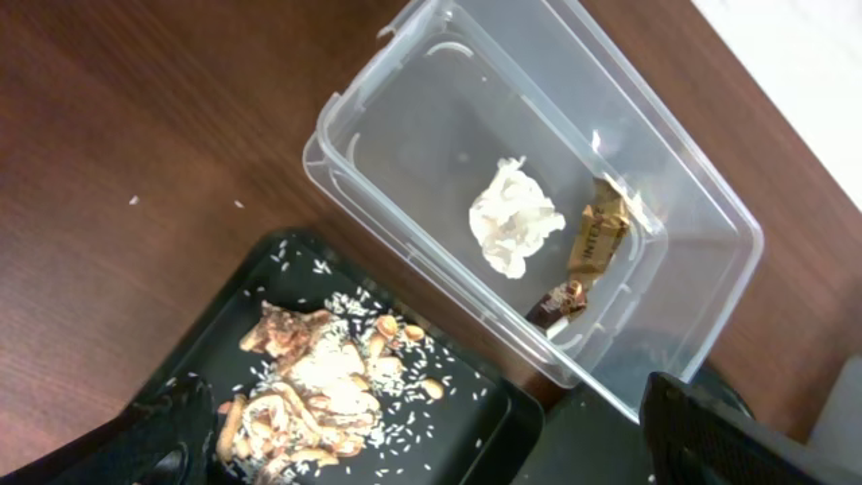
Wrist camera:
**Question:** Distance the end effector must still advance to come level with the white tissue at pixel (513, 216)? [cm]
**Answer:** 25.0 cm.

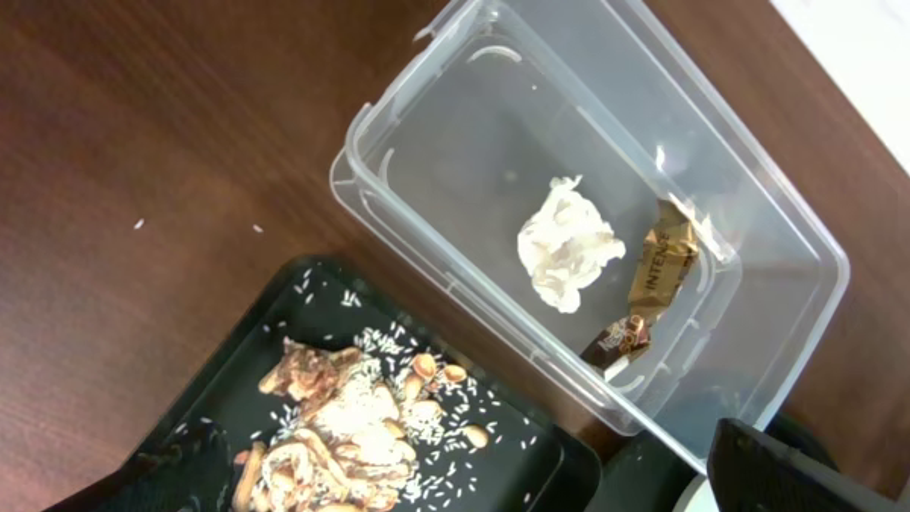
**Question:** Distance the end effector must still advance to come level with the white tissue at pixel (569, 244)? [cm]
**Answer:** 25.0 cm.

